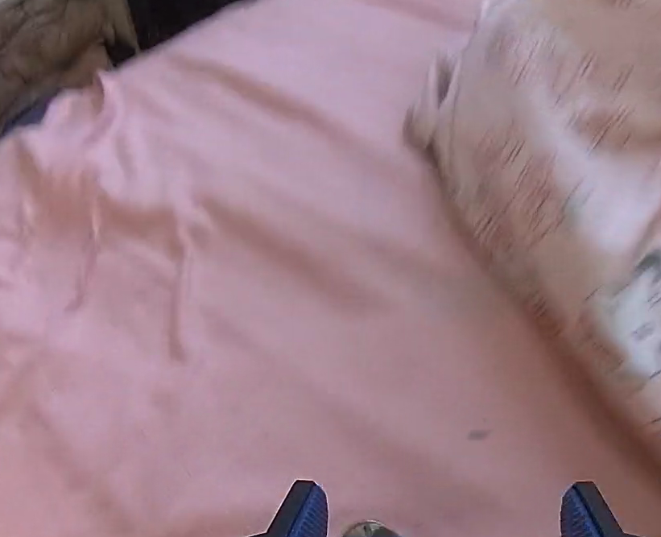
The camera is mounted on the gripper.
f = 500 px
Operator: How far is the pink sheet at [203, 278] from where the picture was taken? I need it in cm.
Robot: around 27.7 cm
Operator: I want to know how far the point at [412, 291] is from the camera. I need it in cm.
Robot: around 25.3 cm
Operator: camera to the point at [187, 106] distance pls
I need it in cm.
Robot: around 38.8 cm
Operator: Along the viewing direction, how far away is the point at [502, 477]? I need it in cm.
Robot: around 19.0 cm
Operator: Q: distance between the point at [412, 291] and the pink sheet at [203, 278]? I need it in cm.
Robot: around 11.8 cm
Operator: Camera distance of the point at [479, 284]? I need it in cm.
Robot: around 25.1 cm
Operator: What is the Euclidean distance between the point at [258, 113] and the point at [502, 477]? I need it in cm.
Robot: around 29.9 cm
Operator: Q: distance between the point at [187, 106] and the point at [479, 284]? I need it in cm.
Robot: around 28.2 cm
